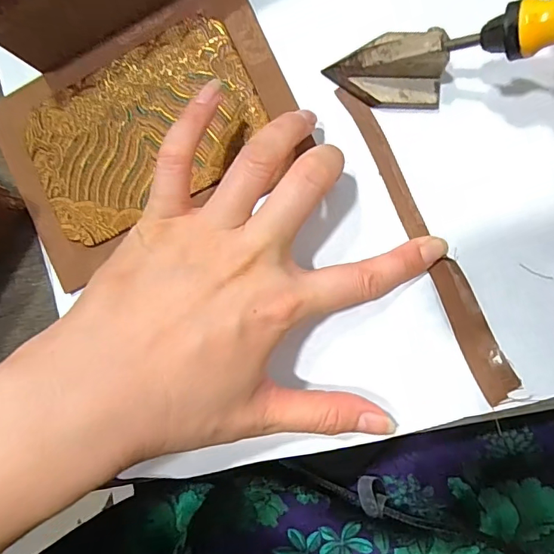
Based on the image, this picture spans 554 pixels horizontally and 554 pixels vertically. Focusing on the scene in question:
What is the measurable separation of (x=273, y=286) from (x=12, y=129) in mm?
178

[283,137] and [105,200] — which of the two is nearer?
[283,137]

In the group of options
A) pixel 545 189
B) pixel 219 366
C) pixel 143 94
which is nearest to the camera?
pixel 219 366

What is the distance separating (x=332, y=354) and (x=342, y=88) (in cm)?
13.6

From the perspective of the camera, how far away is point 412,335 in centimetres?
23.4

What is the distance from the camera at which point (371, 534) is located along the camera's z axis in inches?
11.38

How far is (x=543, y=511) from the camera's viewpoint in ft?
0.815

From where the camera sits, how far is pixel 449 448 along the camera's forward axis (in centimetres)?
28.9

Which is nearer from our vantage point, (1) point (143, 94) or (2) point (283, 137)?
(2) point (283, 137)

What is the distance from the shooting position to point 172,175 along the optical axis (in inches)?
7.47

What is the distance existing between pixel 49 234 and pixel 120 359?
126 mm

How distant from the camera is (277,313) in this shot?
18.9 cm

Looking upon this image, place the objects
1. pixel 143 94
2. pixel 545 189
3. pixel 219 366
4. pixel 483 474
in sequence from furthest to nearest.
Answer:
1. pixel 483 474
2. pixel 143 94
3. pixel 545 189
4. pixel 219 366

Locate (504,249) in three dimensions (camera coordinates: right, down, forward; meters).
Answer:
(0.109, -0.013, 0.224)

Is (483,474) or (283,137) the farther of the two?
(483,474)

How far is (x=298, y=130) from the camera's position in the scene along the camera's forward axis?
20.3cm

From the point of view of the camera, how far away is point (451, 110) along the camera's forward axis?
9.08 inches

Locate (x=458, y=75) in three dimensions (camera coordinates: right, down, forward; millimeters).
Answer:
(89, -99, 229)

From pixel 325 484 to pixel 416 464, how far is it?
73mm

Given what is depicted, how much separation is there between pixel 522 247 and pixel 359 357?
9.4cm

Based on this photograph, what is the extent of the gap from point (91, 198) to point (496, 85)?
8.41 inches

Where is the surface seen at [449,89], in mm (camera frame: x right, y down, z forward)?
(85, -93, 231)

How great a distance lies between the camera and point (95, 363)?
0.161 meters
